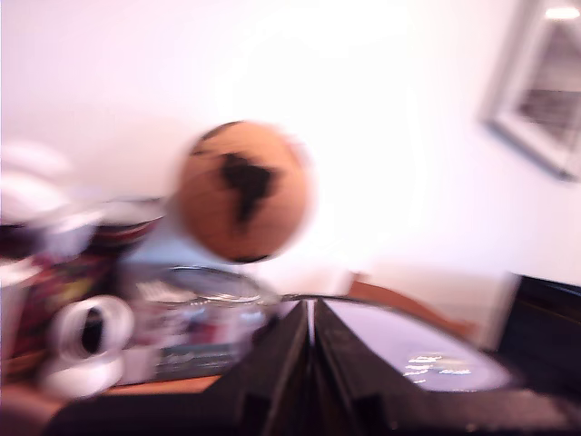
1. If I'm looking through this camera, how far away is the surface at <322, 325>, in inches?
About 4.3 in
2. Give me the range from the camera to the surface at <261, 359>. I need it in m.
About 0.093 m
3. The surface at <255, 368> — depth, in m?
About 0.089 m
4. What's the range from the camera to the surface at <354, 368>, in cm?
About 8.7 cm
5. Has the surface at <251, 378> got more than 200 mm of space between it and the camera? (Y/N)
N
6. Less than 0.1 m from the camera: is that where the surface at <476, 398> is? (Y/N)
Y
